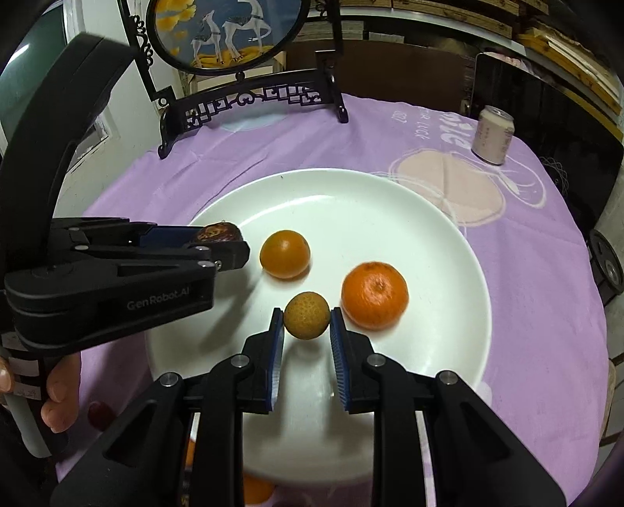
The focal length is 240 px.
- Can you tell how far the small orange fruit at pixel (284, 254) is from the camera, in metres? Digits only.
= 0.169
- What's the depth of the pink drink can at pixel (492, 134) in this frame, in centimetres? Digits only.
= 25.5
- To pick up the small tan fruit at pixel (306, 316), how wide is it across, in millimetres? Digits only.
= 24
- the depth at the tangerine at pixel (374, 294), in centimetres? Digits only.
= 14.1
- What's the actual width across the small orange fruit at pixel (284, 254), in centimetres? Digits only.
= 3.8
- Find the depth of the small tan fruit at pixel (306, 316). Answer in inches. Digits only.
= 4.5
